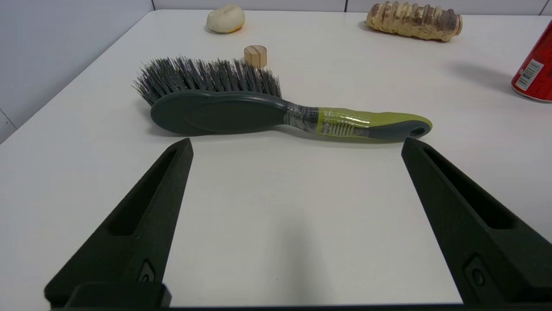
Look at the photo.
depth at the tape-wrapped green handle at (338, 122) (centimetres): 26.3
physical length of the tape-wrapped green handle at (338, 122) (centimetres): 14.5
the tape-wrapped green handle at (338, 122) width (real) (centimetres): 2.6
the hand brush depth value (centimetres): 26.0
